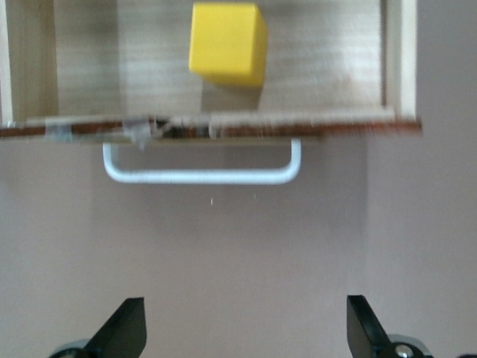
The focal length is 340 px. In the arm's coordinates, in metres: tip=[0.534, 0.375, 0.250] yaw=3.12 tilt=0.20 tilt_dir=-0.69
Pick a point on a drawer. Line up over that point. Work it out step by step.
Drawer: at (329, 52)
Spot straight below the gripper: (290, 227)
Error right in the picture ≈ 0.044 m
Error up in the picture ≈ 0.164 m
Picture right, in the arm's axes = (cos(yaw), sin(yaw)) = (cos(3.12), sin(3.12)) = (-1.000, 0.022)
Picture up, in the arm's axes = (-sin(yaw), cos(yaw)) = (-0.022, -1.000)
Move = error right * picture right + error up * picture up = 0.044 * (-1.000, 0.022) + 0.164 * (-0.022, -1.000) = (-0.048, -0.163) m
Goal = tip + move = (0.534, 0.375) + (-0.048, -0.163) = (0.486, 0.212) m
Length of the move = sqrt((-0.048)^2 + (-0.163)^2) = 0.170 m
Lined up already (within 0.02 m)? 0.170 >= 0.02, so no
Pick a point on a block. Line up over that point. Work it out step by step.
Block: at (228, 43)
Spot straight below the gripper: (290, 227)
Error right in the picture ≈ -0.029 m
Error up in the picture ≈ 0.158 m
Picture right, in the arm's axes = (cos(yaw), sin(yaw)) = (cos(3.12), sin(3.12)) = (-1.000, 0.022)
Picture up, in the arm's axes = (-sin(yaw), cos(yaw)) = (-0.022, -1.000)
Move = error right * picture right + error up * picture up = -0.029 * (-1.000, 0.022) + 0.158 * (-0.022, -1.000) = (0.026, -0.159) m
Goal = tip + move = (0.534, 0.375) + (0.026, -0.159) = (0.560, 0.216) m
Length of the move = sqrt(0.026^2 + (-0.159)^2) = 0.161 m
Lined up already (within 0.02 m)? 0.161 >= 0.02, so no
